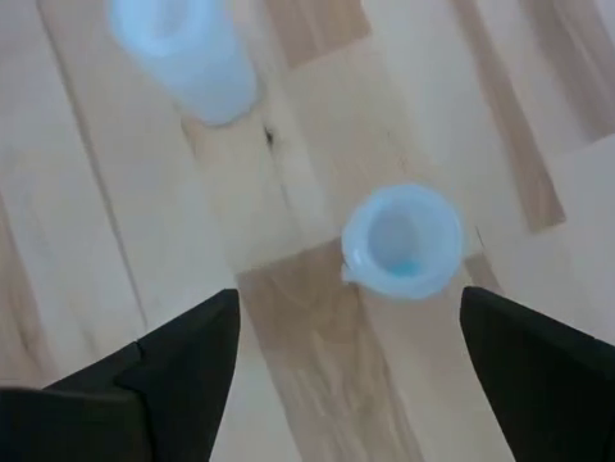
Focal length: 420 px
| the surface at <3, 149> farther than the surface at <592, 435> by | 12 centimetres |
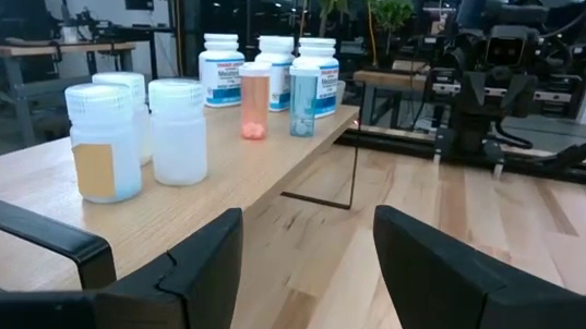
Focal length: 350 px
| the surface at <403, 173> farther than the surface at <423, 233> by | 56 centimetres |
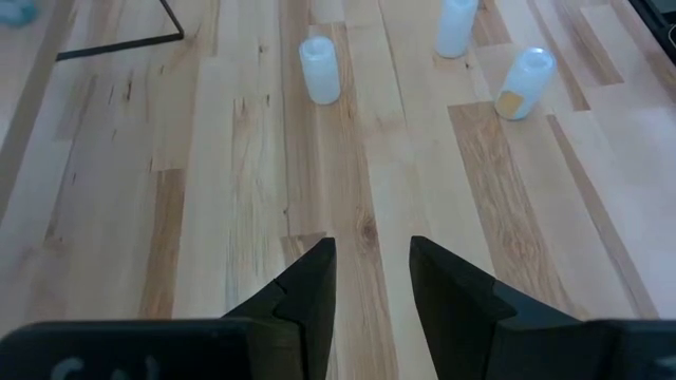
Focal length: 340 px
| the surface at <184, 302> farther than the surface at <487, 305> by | 22 centimetres |
